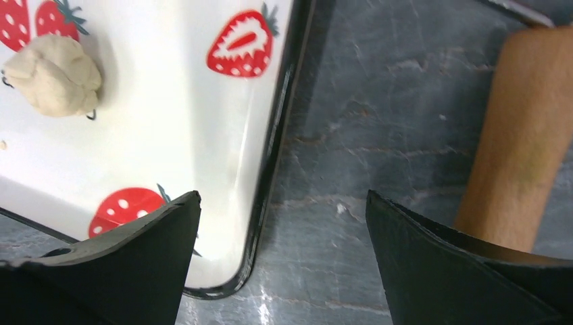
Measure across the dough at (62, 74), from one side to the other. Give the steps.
Actual size: about 3.9 cm
Edges: (30, 103), (86, 54)
Size in pixels = sqrt((86 - 30)^2 + (103 - 54)^2) = 74 px
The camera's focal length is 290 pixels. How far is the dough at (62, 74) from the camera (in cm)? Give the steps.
Distance from the camera = focal length * actual size / size in pixels = 290 * 3.9 / 74 = 15.3 cm
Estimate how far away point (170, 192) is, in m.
0.185
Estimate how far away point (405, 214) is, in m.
0.107
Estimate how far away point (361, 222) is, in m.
0.158
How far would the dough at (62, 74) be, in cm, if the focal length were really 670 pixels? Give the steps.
Distance from the camera = focal length * actual size / size in pixels = 670 * 3.9 / 74 = 35.3 cm
